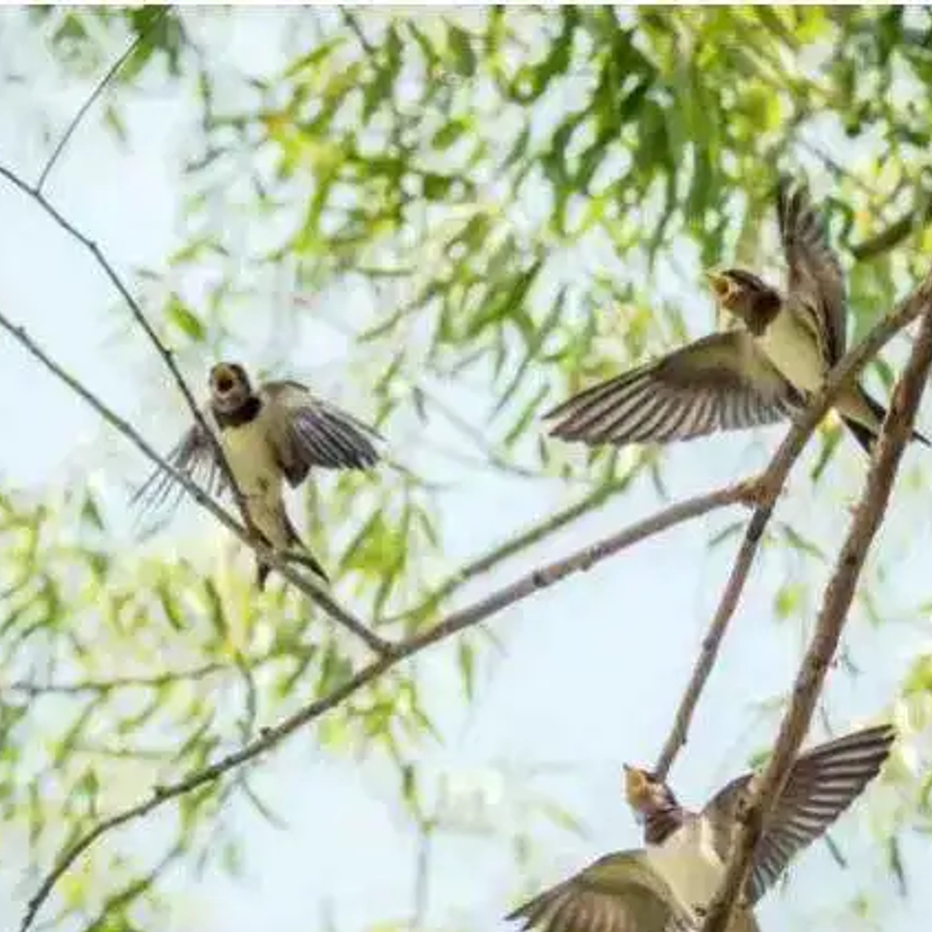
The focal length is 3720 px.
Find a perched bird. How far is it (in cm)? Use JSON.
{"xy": [738, 356], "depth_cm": 235.5}
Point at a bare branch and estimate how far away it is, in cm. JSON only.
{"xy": [383, 668], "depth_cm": 192.9}
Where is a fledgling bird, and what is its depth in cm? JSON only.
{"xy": [701, 858], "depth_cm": 218.6}
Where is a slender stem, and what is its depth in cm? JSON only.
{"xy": [871, 502], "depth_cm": 186.9}
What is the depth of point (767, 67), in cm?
270.4
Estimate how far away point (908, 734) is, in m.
2.737
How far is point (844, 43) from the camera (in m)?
2.758
